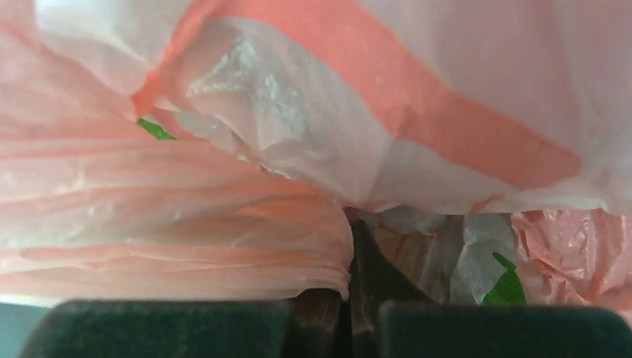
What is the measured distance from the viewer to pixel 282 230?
0.130 meters

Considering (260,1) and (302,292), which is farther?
(260,1)

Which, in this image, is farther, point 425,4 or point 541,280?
point 541,280

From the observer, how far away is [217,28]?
0.467 feet

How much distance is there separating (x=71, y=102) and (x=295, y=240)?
0.312ft

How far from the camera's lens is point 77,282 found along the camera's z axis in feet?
0.448

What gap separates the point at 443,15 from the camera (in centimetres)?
12.4

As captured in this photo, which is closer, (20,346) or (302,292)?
(302,292)

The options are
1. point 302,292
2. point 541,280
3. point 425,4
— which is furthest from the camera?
point 541,280

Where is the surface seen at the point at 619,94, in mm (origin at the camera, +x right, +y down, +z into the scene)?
(90, -25, 117)

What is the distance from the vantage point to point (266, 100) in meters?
0.140

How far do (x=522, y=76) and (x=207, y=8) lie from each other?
10.3cm

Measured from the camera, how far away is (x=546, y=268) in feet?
0.483

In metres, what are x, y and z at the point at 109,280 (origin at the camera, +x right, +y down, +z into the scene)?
(-0.062, 0.030, 0.133)

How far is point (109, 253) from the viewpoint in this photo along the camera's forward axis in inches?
5.30

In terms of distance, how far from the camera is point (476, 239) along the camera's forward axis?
0.507 feet

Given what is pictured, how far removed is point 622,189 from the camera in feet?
0.416

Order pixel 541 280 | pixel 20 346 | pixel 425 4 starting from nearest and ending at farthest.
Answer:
pixel 425 4, pixel 541 280, pixel 20 346

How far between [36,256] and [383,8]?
0.435ft

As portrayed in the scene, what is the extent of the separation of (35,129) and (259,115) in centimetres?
7.7

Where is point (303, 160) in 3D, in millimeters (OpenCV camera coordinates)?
(-4, -6, 139)

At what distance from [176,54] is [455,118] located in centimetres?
9.6

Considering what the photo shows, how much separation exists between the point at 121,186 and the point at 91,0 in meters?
0.068
